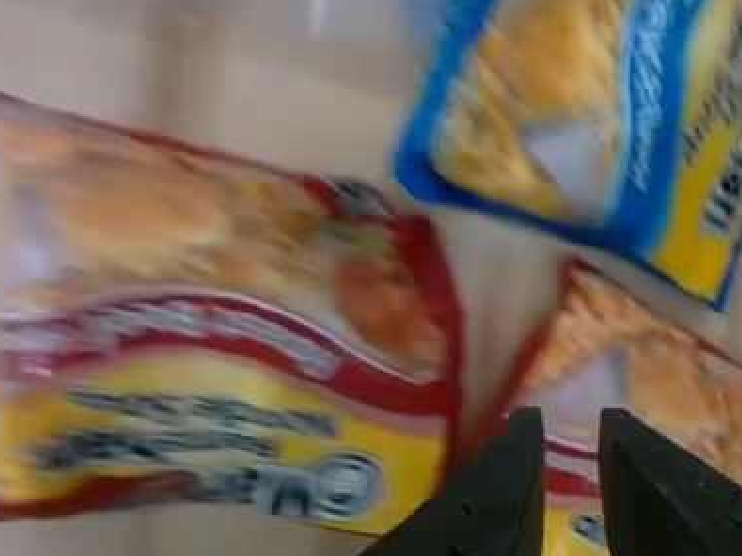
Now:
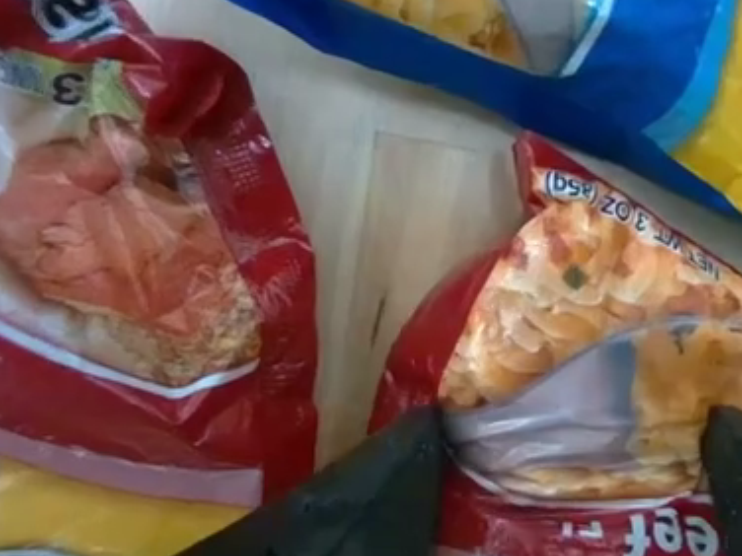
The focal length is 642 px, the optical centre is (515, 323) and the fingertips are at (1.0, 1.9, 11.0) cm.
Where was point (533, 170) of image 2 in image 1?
[573, 271]
